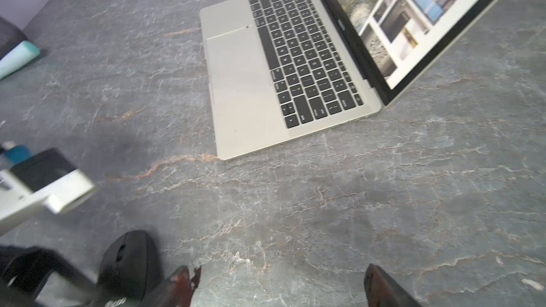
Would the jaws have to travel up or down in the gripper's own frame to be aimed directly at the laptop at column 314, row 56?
In the tool frame, pointing straight at the laptop at column 314, row 56 requires the gripper to move up.
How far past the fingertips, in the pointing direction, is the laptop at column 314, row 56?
Still 270 mm.
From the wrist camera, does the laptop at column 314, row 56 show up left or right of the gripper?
Right, no doubt.
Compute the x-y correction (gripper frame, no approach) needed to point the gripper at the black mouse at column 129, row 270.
It's 150 mm to the left and 93 mm down in the gripper's frame.
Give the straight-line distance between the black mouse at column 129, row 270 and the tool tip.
192 mm.
